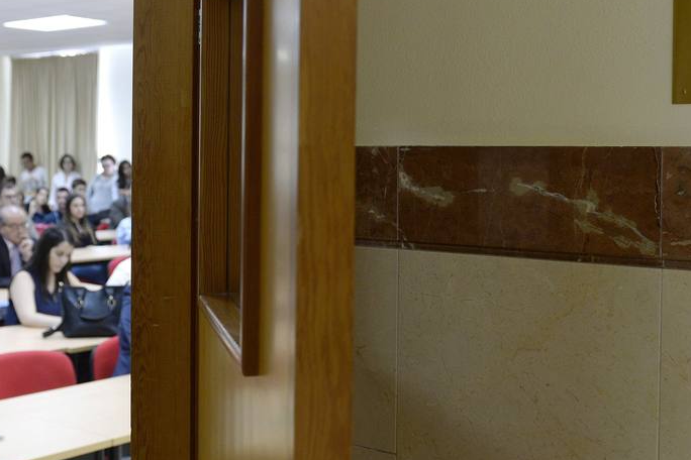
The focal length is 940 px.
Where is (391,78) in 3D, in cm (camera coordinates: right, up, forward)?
(8, 28, 169)

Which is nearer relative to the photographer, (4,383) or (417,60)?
(417,60)

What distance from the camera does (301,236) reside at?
0.87m

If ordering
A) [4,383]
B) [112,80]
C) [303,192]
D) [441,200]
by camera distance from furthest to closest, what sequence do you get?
[112,80] > [4,383] > [441,200] > [303,192]

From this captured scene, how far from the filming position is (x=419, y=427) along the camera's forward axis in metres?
1.66

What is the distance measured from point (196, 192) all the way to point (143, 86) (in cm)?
25

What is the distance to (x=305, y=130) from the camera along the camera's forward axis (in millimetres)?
867

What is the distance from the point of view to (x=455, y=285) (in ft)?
5.32

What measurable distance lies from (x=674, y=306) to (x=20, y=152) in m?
17.5

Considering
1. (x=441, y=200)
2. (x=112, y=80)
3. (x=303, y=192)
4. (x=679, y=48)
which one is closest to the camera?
(x=303, y=192)

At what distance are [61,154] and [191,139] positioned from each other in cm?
1594

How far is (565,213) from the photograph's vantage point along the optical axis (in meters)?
1.50

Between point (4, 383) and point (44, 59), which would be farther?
point (44, 59)

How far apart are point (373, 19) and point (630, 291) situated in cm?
68

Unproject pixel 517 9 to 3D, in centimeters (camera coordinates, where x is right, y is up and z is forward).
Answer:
(29, 37, 154)

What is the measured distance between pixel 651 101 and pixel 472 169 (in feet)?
1.06

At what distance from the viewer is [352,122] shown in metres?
0.89

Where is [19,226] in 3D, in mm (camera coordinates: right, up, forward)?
(-2503, 31, 7308)

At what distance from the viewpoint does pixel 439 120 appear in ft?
5.37

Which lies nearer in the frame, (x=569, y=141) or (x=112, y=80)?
(x=569, y=141)

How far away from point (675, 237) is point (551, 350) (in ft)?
0.90

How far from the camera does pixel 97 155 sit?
16.2 meters

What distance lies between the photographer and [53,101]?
1684cm
